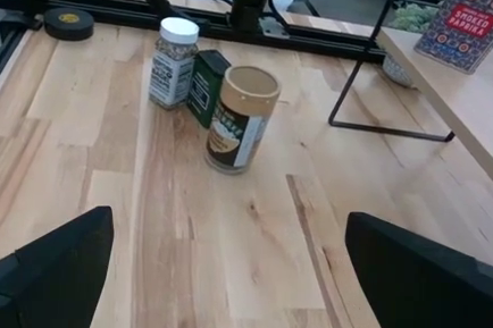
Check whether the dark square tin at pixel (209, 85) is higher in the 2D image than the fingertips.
Yes.
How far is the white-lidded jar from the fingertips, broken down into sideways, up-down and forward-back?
4.0 cm to the left, 1.4 cm up, 36.1 cm forward.
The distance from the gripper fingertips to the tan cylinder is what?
Roughly 26.8 cm.
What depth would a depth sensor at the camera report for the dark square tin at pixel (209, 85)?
Roughly 44.1 cm.
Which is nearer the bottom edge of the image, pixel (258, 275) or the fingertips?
Pixel (258, 275).
